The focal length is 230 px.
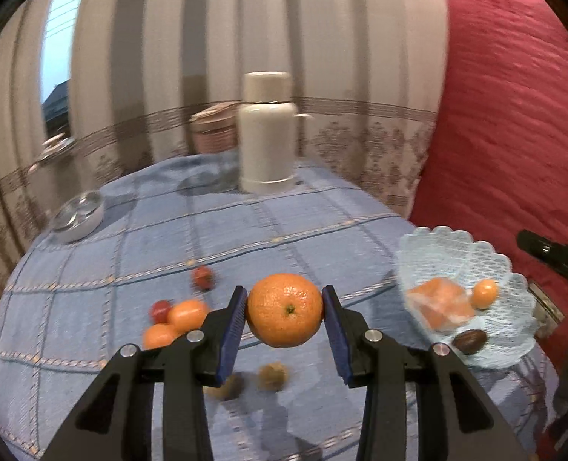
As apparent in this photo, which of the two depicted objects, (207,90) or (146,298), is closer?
(146,298)

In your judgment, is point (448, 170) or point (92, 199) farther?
point (448, 170)

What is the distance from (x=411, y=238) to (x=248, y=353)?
22.6cm

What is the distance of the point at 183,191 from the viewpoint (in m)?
0.48

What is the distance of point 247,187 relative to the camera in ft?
1.54

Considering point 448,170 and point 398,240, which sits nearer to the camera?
point 398,240

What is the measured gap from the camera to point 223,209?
0.41 metres

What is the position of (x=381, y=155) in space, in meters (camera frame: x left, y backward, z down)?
(-0.365, -0.780, -0.282)

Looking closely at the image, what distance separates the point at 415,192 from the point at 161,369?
1.25m

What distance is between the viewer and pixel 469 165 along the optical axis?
0.75 meters

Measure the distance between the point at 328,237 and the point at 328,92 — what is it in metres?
0.52

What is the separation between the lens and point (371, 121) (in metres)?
0.71

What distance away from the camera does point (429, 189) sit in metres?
0.97

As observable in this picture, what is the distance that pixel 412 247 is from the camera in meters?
0.26

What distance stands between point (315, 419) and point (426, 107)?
1137 millimetres

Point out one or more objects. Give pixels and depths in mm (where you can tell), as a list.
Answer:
- small orange fruit (485, 293)
- large orange (285, 310): 102 mm
- shallow white dish (77, 217)
- blue checked tablecloth (211, 228): 355 mm

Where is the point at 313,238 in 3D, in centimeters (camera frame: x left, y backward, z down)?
(-4.3, -34.0, 1.2)

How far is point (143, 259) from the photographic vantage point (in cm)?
29.3
